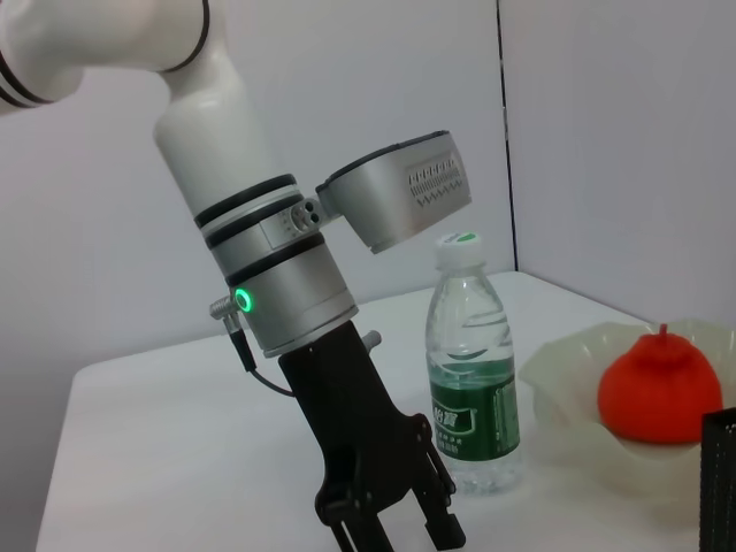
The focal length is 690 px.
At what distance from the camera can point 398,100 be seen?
2.942 feet

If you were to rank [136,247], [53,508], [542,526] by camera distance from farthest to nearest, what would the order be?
[136,247] → [53,508] → [542,526]

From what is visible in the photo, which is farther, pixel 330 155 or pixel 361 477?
pixel 330 155

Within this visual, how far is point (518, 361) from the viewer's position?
2.271 ft

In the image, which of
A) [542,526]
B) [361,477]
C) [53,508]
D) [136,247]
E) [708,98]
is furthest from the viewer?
[136,247]

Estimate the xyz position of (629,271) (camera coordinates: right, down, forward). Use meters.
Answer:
(0.276, -0.006, 0.763)

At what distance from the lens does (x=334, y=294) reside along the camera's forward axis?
0.369 m

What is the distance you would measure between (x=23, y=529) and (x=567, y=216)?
2.581 ft

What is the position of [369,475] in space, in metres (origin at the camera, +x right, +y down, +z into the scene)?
(-0.003, 0.100, 0.352)

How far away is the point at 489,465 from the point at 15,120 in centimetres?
63.8

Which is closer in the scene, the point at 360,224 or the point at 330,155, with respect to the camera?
the point at 360,224

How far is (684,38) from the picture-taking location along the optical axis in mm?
618

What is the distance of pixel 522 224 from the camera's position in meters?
0.968

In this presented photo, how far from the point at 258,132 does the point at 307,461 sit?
293 millimetres

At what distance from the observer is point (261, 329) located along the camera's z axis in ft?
1.203

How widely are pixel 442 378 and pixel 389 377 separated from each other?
0.236m

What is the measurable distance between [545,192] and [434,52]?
22.9cm

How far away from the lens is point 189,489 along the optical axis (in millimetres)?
541

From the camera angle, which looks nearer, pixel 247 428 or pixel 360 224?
pixel 360 224

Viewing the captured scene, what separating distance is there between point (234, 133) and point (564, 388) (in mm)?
335

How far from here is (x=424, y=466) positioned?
37.8 centimetres

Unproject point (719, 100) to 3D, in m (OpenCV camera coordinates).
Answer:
(0.291, -0.150, 0.596)

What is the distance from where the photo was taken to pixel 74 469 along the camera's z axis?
0.594 metres
